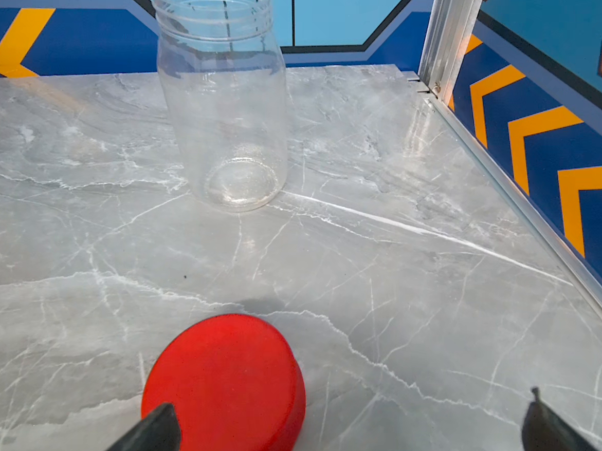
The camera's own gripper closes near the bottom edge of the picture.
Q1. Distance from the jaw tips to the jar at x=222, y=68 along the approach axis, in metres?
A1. Approximately 0.142 metres.

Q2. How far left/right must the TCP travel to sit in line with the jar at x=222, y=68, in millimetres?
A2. 72 millimetres to the left.

